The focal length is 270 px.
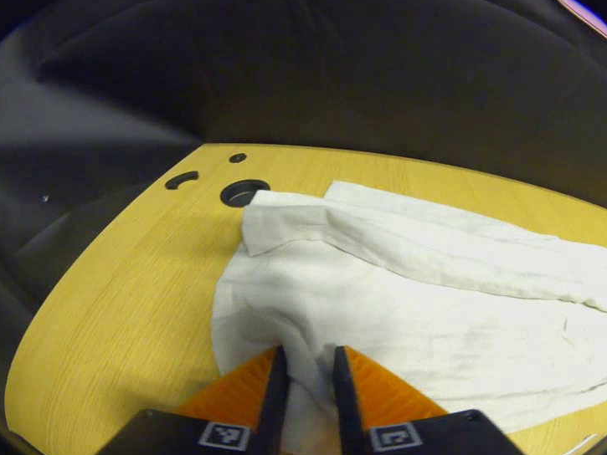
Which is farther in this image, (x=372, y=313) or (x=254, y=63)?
(x=254, y=63)

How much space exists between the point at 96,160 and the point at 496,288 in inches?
21.88

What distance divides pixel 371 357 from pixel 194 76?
372 mm

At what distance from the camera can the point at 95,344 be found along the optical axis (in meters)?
0.134

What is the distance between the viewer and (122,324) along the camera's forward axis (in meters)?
0.153

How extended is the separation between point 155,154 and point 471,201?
0.469 metres

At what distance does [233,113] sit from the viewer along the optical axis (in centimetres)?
32.7

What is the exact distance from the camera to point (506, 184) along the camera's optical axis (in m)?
0.292

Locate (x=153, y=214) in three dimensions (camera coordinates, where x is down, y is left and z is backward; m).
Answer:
(-0.019, 0.167, -0.266)

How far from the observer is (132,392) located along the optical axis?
0.111 meters

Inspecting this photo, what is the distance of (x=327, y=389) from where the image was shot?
11.5 cm

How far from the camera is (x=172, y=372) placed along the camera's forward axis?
0.127 metres

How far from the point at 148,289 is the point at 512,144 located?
43.0cm

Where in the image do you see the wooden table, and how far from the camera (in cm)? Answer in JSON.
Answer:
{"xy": [129, 295], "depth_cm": 17.5}

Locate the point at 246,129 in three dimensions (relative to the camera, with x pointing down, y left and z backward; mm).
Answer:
(-160, 82, -355)

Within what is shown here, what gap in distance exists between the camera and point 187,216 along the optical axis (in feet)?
0.851

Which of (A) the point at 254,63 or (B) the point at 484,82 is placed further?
(A) the point at 254,63

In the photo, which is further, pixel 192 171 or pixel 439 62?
pixel 192 171
